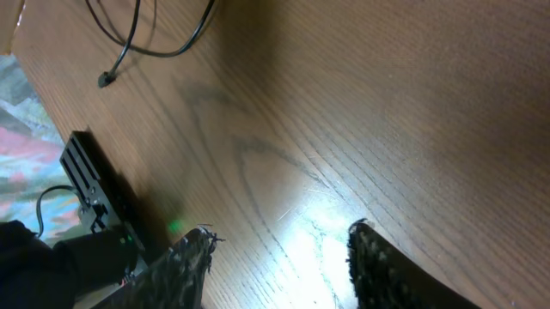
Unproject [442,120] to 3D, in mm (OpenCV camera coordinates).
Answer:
(120, -23, 196)

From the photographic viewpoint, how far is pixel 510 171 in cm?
17.7

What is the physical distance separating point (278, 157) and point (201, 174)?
3.86 inches

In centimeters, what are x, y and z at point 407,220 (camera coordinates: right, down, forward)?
(10.0, 5.0, 20.6)

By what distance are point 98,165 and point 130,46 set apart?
16.9cm

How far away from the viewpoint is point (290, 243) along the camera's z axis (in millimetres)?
253

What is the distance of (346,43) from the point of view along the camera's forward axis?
0.755 ft

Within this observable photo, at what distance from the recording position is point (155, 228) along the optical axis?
34.4 cm

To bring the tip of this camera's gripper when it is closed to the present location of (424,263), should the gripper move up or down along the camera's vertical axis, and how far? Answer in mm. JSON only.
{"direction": "down", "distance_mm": 45}

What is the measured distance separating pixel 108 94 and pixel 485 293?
1.536 ft

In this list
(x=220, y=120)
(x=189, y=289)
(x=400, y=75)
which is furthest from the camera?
(x=220, y=120)

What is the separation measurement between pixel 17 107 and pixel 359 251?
0.902m

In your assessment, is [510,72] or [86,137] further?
[86,137]

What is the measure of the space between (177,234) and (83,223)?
0.468ft

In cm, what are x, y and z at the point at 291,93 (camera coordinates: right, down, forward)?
(1.8, -5.5, 25.4)

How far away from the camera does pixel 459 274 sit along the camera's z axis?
0.189 m

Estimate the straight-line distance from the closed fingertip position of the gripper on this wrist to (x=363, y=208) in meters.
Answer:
0.147

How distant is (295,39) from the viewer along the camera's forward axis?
0.832 feet

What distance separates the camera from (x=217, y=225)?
29.5 centimetres

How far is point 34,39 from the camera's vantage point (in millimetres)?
522

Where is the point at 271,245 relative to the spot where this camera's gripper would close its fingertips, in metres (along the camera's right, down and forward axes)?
(-0.001, 0.052, 0.168)

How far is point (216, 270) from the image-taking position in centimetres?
29.5

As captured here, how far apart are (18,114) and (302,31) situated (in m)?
0.804

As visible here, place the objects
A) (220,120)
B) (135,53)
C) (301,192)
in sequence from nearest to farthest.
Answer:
1. (301,192)
2. (220,120)
3. (135,53)

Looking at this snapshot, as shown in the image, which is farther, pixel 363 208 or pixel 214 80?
pixel 214 80

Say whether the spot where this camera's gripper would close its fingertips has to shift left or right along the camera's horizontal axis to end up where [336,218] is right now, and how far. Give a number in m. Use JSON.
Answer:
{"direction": "right", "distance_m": 0.054}

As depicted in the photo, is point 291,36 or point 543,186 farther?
point 291,36
